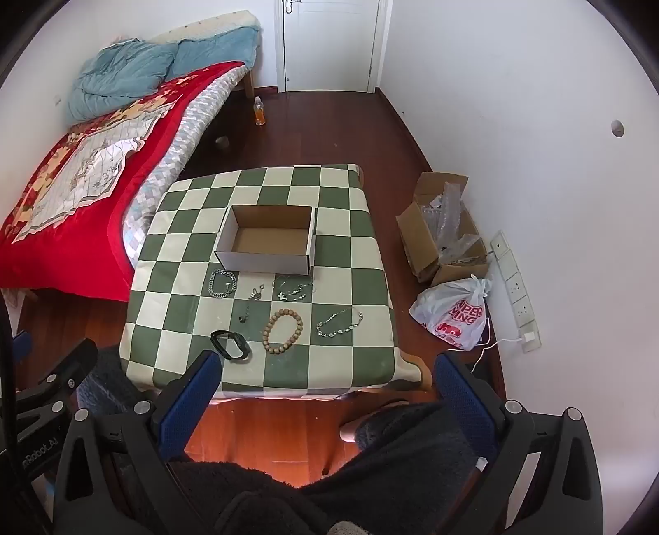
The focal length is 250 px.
**Let me know the depth of the open cardboard box near (267, 242).**
Around 52.0 cm.

**I need to know: is pixel (271, 385) over 90 cm from the camera? Write 1 for yes and 0 for no.**
0

**How far off is pixel (225, 369) from whoever took this picture?**
It's roughly 39.3 cm from the lens.

**What's the distance to pixel (153, 250) from the camera position?**
Roughly 50.2 cm.

**Is the distance from the camera to pixel (379, 232) smaller than the distance from the camera to pixel (237, 424)? Write 1 for yes and 0 for no.**
0

**Of pixel (223, 246) and pixel (461, 84), which is a longer way from the camera?**
That's pixel (461, 84).

**Give an estimate of the distance between the open cardboard box near (267, 242) and pixel (461, 84).**
110.1 cm or so.

**Report the point-to-point distance between pixel (223, 246) and pixel (237, 424).**
Approximately 60.1 cm.

